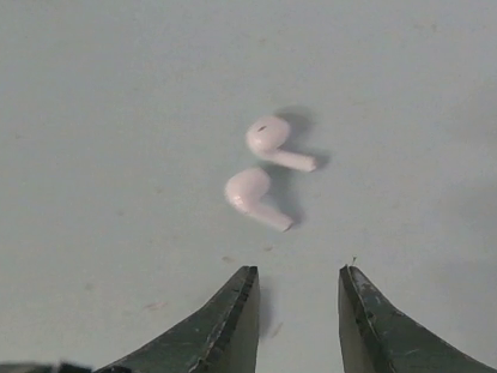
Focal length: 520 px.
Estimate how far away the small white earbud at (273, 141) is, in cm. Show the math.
Physical size: about 2.5 cm
Edge pixels: (256, 120), (294, 168)
Apparent size = sqrt((294 - 256)^2 + (168 - 120)^2) = 61 px
Depth = focal length * physical size / apparent size = 520 * 2.5 / 61 = 21.3 cm
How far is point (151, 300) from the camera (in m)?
0.226
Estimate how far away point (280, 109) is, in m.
0.220
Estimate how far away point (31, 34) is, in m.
0.216
